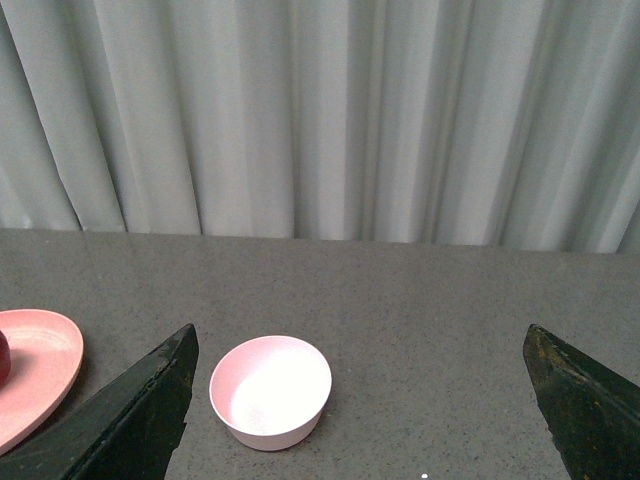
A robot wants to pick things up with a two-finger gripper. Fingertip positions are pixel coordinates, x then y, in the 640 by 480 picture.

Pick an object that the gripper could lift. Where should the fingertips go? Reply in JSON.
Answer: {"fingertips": [[302, 392], [339, 387]]}

